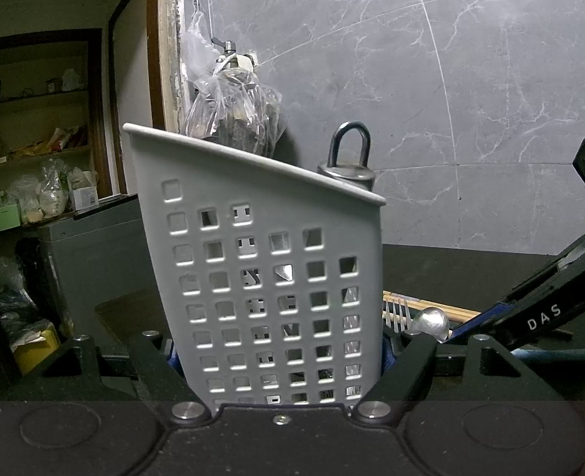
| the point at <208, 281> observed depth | 9.0 centimeters. |
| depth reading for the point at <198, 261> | 8.8 centimeters. |
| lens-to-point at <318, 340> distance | 9.6 centimeters. |
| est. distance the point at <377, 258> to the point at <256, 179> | 4.2 centimeters. |
